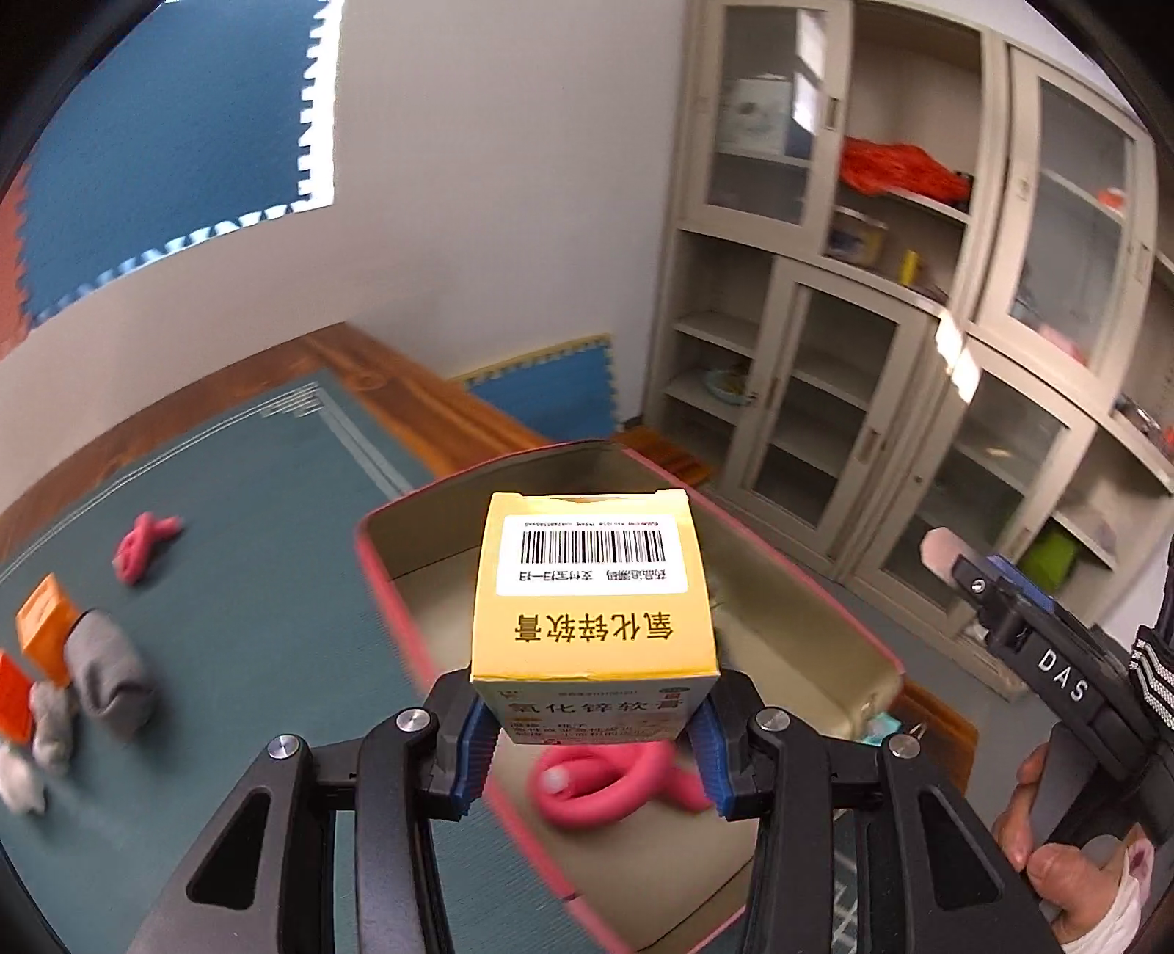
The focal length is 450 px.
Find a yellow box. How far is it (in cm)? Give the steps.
Pixel: (593, 630)
Edges: (473, 619), (710, 614)
Size in pixels = √((710 - 473)² + (619 - 614)²) = 237 px
True size ≈ 4.4 cm
Distance from the camera = focal length × true size / size in pixels = 450 × 4.4 / 237 = 8.4 cm
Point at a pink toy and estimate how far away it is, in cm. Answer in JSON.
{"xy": [580, 787], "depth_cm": 16.5}
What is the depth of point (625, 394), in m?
1.474
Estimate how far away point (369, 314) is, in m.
0.717
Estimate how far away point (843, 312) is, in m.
1.224
